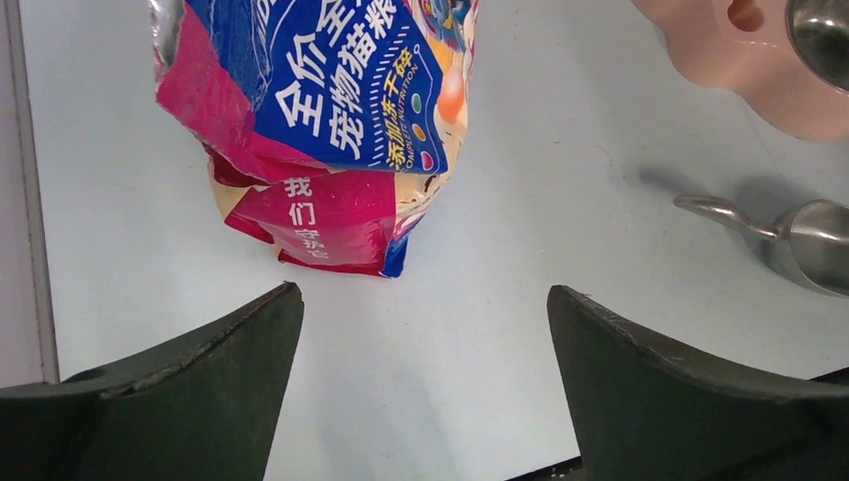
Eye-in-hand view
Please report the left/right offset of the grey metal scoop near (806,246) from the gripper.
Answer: Right by 34.2 centimeters.
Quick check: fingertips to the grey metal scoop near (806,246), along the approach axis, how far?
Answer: 15.6 centimeters.
